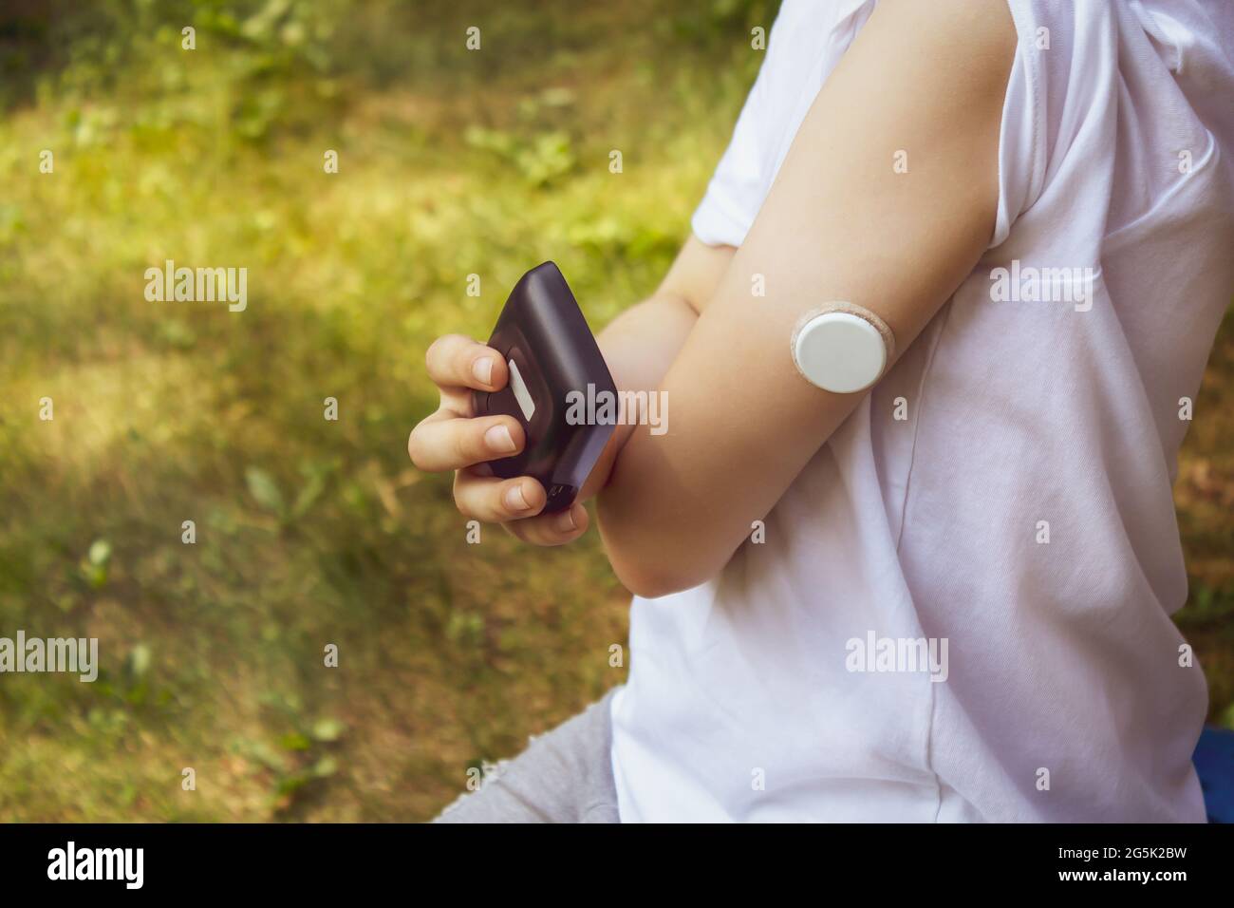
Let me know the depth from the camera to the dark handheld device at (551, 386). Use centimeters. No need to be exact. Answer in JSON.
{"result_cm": 61}
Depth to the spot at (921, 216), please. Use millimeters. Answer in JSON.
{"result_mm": 598}
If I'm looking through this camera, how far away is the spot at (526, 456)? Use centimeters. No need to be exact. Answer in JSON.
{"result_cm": 63}
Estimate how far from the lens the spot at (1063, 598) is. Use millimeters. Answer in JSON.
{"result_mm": 654}
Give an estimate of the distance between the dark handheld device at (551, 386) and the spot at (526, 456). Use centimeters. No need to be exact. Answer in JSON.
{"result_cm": 3}
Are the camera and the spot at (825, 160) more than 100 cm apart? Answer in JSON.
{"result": false}
